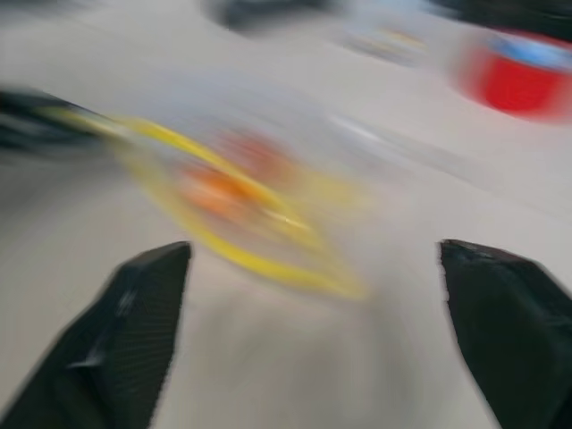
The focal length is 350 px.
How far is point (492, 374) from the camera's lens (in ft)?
0.235

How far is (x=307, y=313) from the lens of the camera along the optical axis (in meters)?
0.167

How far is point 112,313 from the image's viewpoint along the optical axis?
62mm

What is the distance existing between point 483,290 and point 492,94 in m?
0.358

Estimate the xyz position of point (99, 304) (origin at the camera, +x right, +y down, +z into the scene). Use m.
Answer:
(-0.034, 0.017, 0.065)

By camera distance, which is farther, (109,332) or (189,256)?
(189,256)

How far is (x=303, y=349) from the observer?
0.154 meters

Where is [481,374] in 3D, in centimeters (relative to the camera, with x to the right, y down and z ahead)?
(4.3, 3.5, 7.5)

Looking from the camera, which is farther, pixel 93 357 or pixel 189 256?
pixel 189 256

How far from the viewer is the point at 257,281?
174mm

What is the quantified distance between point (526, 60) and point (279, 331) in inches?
14.21

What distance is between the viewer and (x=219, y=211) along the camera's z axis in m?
0.214

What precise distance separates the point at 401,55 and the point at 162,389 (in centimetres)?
44.7

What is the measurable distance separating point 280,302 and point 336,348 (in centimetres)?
3.3

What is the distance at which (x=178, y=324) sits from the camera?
8.9cm

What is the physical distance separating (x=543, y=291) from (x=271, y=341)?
111 millimetres

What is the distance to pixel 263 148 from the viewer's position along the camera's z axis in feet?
0.858

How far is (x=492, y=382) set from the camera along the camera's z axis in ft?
0.234

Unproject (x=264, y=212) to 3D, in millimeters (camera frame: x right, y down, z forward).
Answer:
(-10, -1, 217)

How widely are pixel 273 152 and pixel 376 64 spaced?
0.219 meters
